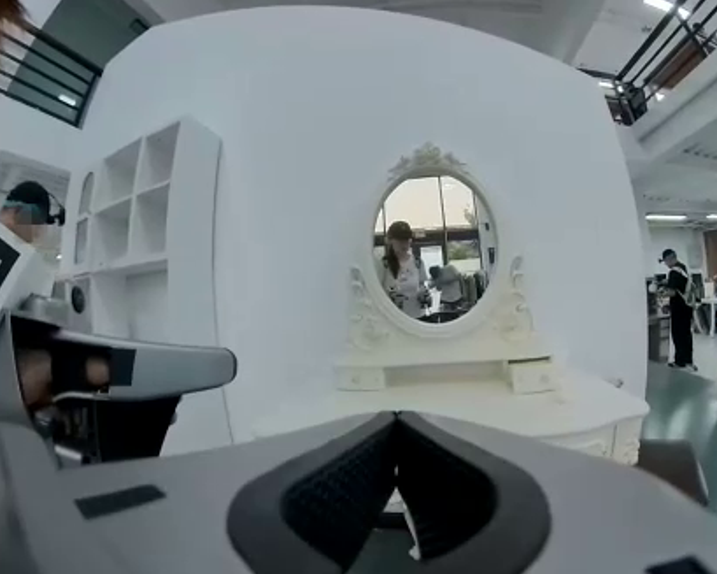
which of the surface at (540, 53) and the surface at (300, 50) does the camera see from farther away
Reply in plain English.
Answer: It's the surface at (300, 50).
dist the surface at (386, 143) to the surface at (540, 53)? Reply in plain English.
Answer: It comes to 0.933 m.
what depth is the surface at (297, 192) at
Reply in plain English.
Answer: About 1.047 m.
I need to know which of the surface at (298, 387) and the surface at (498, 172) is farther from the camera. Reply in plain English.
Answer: The surface at (298, 387) is more distant.
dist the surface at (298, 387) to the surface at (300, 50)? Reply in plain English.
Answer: Around 1.591 m, point to point.
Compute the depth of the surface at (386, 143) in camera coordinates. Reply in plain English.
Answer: It's about 0.948 m away.
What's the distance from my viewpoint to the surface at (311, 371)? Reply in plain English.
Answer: The surface at (311, 371) sits about 1.033 m away.
